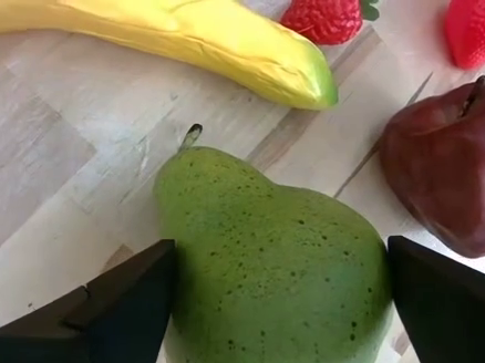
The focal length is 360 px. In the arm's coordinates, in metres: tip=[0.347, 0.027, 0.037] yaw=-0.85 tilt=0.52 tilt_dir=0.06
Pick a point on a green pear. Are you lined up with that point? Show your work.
Green pear: pixel (274, 290)
Where the gripper would land: (289, 258)
Gap right in the picture: about -0.013 m
Gap up in the picture: about -0.004 m
Picture right, in the arm's axes = (cos(yaw), sin(yaw)) = (cos(-0.85), sin(-0.85)) = (0.660, -0.751)
Picture up, in the arm's axes = (-sin(yaw), cos(yaw)) = (0.751, 0.660)
Move = gap right * picture right + gap up * picture up = -0.013 * (0.660, -0.751) + (-0.004) * (0.751, 0.660) = (-0.012, 0.007) m
Target = tip + move = (0.347, 0.027) + (-0.012, 0.007) = (0.335, 0.034) m
Length of the move = sqrt((-0.012)^2 + 0.007^2) = 0.014 m
Lined up (within 0.02 m)? 0.014 < 0.02, so yes
